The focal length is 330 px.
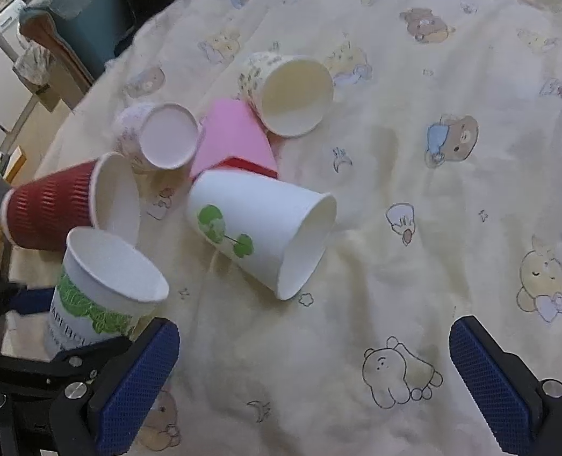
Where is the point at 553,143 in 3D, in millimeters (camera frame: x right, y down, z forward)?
(219, -70, 195)

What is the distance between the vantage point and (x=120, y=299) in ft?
0.556

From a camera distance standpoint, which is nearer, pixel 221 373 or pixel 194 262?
pixel 221 373

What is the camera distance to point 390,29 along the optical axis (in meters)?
0.308

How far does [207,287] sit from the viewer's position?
241mm

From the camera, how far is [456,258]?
0.198 meters

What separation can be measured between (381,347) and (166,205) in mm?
215

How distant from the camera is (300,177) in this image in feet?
0.867

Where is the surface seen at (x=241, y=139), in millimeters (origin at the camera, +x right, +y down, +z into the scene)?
(-29, -62, 229)

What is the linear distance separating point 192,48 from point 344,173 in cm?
25.9

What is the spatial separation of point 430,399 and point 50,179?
0.326 meters

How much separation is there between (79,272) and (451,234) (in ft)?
0.772

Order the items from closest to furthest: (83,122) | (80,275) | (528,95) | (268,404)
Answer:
1. (80,275)
2. (268,404)
3. (528,95)
4. (83,122)

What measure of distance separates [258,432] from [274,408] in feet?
0.068

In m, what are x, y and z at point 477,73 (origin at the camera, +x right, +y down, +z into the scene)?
(0.182, -0.147, 0.248)

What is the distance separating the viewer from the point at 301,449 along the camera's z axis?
0.565ft

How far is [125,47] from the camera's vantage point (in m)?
0.462

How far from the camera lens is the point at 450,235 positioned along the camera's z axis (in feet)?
0.673

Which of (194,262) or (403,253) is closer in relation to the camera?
(403,253)

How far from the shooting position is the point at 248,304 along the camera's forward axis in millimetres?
227

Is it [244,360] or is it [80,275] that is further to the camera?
[244,360]

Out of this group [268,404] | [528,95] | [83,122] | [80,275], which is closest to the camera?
[80,275]

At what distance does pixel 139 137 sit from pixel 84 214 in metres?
0.072
